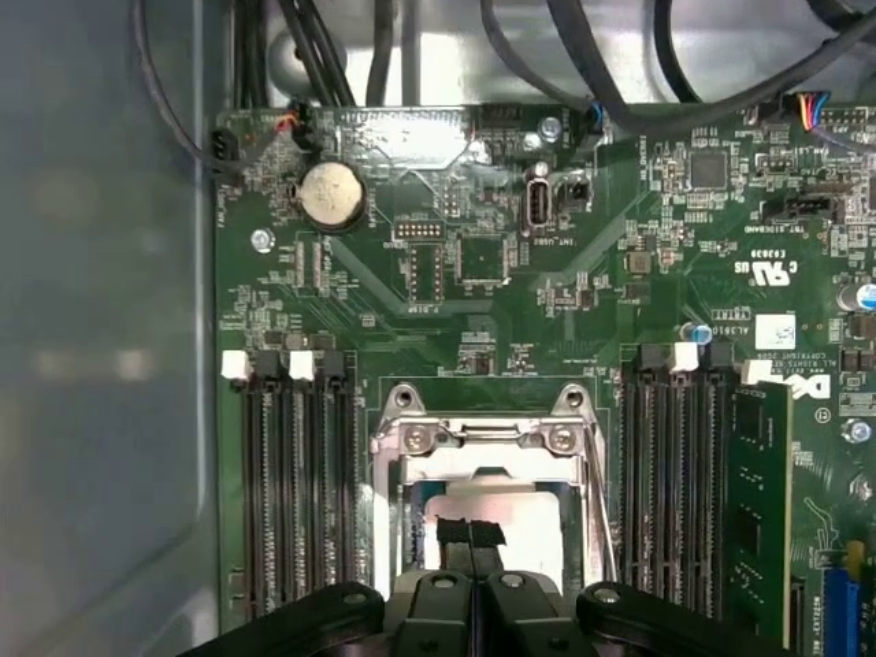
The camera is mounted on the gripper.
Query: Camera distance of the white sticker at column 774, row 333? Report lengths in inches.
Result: 7.0 inches
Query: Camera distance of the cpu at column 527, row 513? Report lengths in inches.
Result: 6.8 inches
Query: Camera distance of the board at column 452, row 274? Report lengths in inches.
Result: 7.1 inches
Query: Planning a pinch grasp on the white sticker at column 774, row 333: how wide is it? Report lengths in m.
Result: 0.013 meters
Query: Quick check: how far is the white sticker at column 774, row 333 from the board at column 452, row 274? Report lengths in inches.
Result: 4.3 inches
